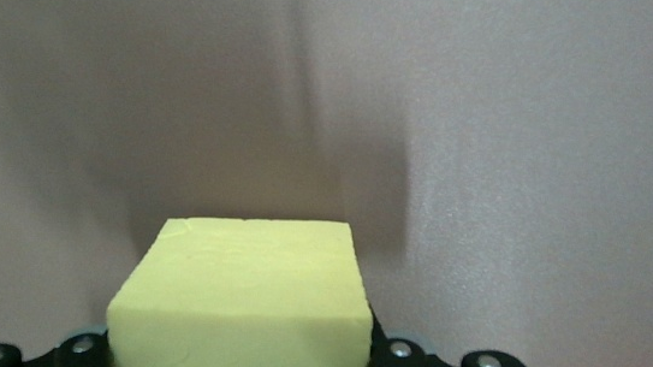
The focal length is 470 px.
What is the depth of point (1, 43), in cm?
16.5
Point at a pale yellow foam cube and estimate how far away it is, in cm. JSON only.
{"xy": [238, 323], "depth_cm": 11.1}
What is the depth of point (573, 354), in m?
0.16
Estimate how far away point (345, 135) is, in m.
0.16
